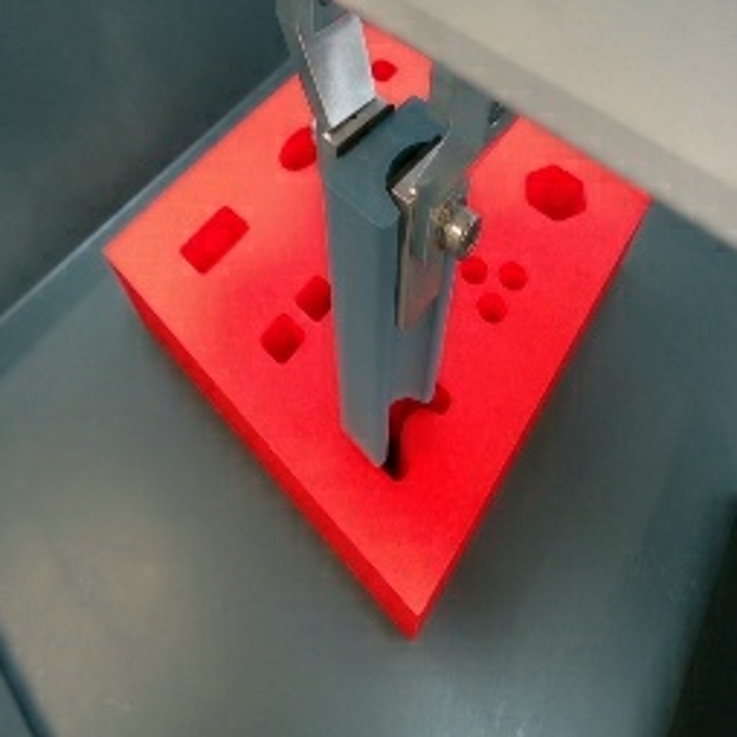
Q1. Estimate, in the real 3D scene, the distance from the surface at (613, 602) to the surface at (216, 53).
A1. Roughly 38.5 cm in a straight line.

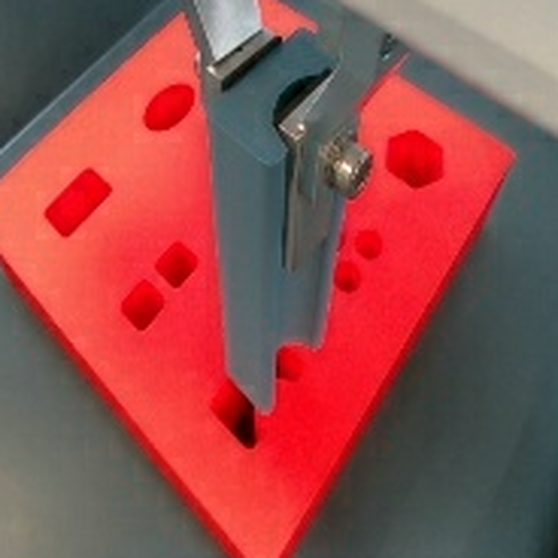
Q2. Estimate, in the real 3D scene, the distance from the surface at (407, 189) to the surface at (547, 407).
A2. Roughly 12.0 cm in a straight line.

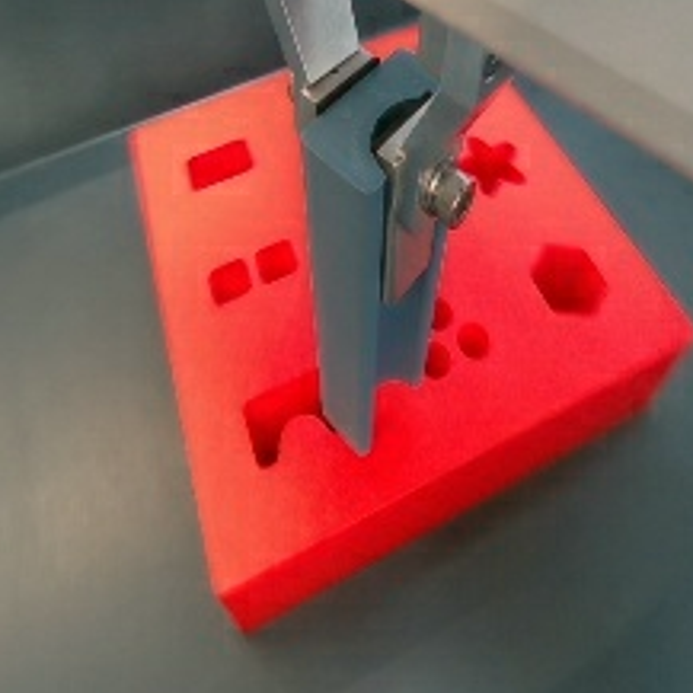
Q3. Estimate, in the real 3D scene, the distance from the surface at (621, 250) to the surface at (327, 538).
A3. Roughly 18.0 cm in a straight line.

